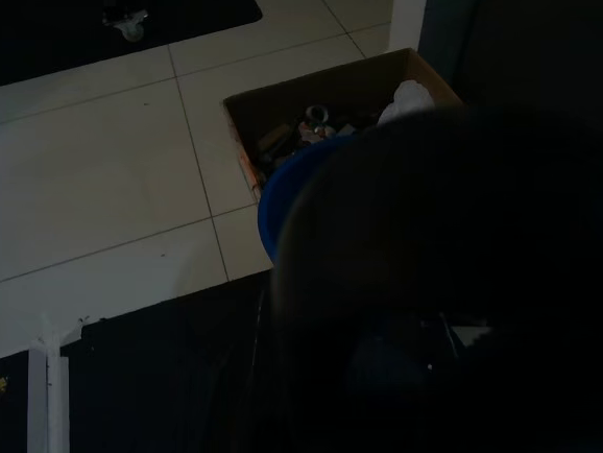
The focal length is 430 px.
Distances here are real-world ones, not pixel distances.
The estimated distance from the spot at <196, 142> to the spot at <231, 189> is 185 millimetres.
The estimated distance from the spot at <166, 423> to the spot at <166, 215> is 436 millimetres.
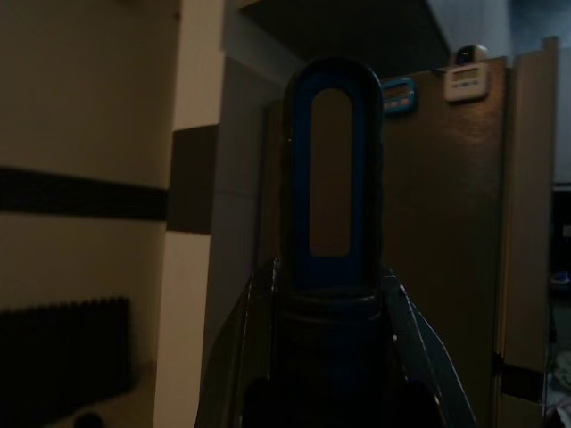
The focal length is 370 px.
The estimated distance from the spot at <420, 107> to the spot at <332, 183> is 553 millimetres.
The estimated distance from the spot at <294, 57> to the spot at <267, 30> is 98 millimetres.
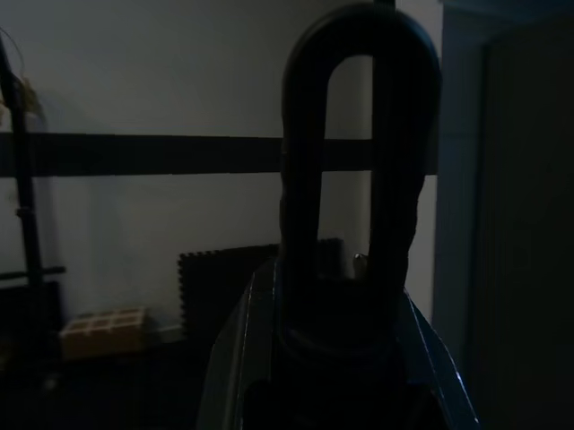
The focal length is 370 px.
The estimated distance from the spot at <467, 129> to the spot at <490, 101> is 89 millimetres.
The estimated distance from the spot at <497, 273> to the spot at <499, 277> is 9 millimetres.
